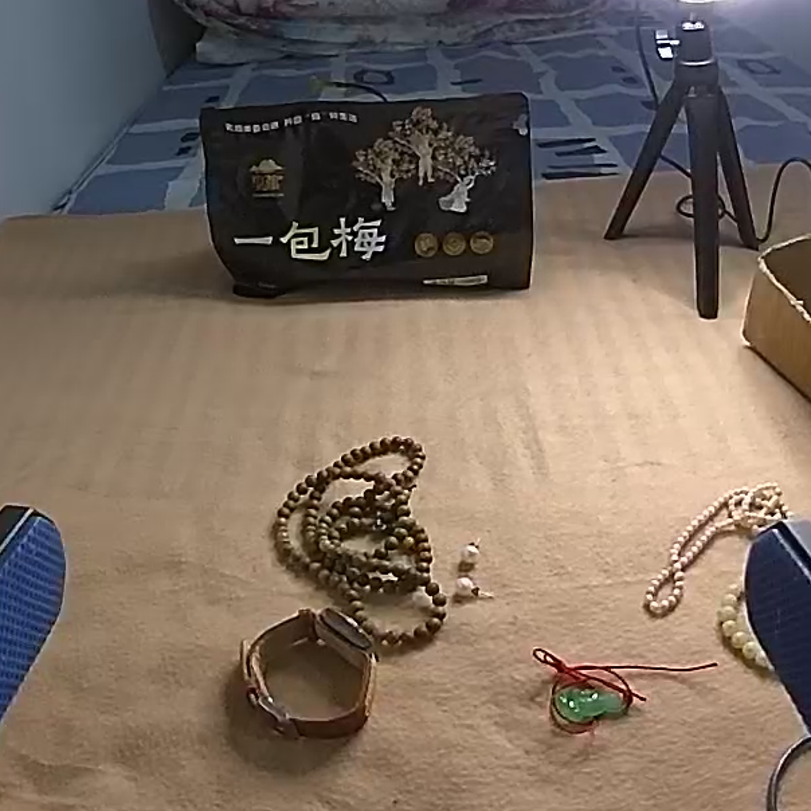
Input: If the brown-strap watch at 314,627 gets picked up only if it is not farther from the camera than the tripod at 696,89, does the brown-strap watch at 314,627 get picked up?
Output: yes
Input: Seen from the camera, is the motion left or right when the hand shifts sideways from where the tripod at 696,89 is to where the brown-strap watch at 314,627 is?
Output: left
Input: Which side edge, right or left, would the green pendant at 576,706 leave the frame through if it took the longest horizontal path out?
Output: left
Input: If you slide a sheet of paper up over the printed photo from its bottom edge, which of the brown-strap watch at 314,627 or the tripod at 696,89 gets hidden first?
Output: the brown-strap watch
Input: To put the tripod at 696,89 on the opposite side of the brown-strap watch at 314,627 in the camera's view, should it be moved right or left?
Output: left
